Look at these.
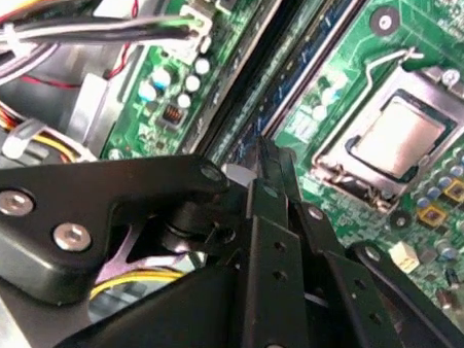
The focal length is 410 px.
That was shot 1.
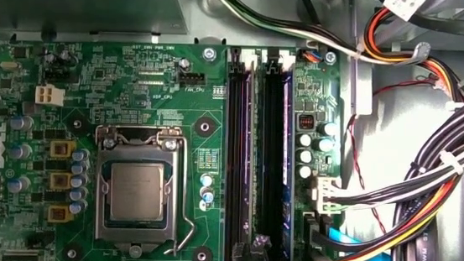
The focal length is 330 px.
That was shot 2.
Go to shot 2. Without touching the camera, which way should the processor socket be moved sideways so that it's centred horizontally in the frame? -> Right
